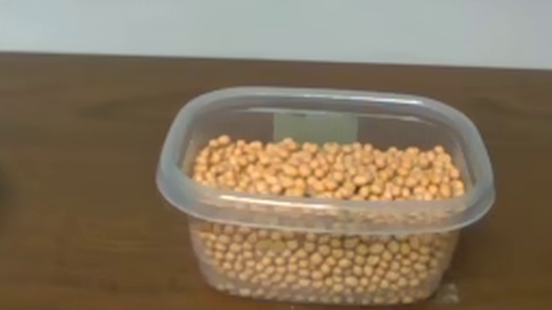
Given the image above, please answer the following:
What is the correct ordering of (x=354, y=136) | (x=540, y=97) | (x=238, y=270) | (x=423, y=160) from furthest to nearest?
(x=540, y=97) → (x=354, y=136) → (x=423, y=160) → (x=238, y=270)

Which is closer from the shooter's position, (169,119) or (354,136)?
(354,136)

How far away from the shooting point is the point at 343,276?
32.8 cm

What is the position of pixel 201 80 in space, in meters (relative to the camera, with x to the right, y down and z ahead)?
(-0.059, -0.060, 0.574)

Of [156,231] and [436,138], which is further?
[156,231]

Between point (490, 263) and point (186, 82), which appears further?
point (186, 82)

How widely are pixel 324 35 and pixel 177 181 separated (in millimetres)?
312

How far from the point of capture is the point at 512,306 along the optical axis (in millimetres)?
349

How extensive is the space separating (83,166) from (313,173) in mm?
182

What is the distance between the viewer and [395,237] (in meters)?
0.308

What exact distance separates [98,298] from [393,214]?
157 mm

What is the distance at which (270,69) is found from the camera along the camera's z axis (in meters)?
0.595

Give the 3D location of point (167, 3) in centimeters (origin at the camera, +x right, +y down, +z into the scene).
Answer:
(-8.9, -12.5, 58.6)

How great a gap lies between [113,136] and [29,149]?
5.5cm

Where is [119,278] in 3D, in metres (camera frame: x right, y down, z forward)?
(-0.080, 0.064, 0.367)

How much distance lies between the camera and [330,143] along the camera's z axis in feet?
1.252

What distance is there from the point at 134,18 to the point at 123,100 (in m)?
0.086

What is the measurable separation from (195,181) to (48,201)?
0.497ft

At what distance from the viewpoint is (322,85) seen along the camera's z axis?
0.571 m

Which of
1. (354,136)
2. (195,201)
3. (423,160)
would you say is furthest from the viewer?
(354,136)

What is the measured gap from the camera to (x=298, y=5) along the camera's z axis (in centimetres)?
58.3

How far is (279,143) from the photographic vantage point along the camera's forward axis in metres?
0.385

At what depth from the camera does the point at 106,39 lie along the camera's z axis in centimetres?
60.4
